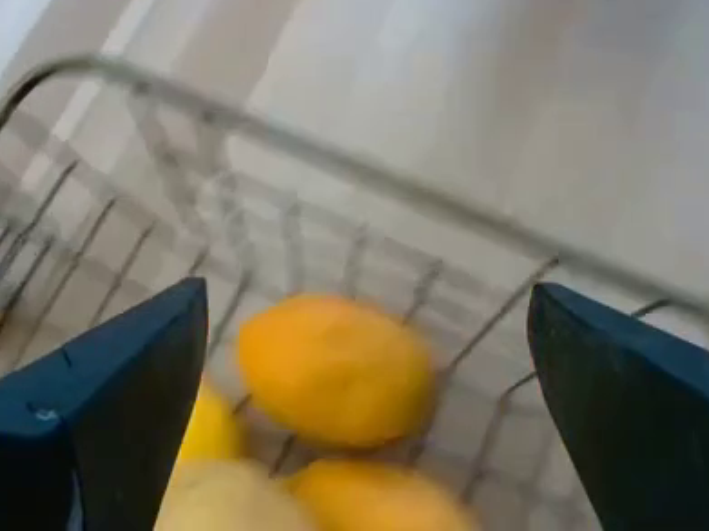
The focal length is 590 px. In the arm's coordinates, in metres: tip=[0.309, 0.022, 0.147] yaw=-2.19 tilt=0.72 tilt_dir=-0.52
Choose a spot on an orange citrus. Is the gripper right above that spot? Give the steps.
Orange citrus: pixel (334, 368)
Going straight down, the gripper lands at: (359, 373)
Error right in the picture ~ -0.008 m
Error up in the picture ~ 0.001 m
Picture right, in the arm's axes = (cos(yaw), sin(yaw)) = (cos(-2.19), sin(-2.19)) = (-0.580, -0.814)
Picture up, in the arm's axes = (-sin(yaw), cos(yaw)) = (0.814, -0.580)
Move = error right * picture right + error up * picture up = -0.008 * (-0.580, -0.814) + 0.001 * (0.814, -0.580) = (0.005, 0.006) m
New position = tip + move = (0.309, 0.022) + (0.005, 0.006) = (0.314, 0.028) m
Distance to move = sqrt(0.005**2 + 0.006**2) = 0.008 m
Lined up (within 0.02 m)? 0.008 < 0.02, so yes
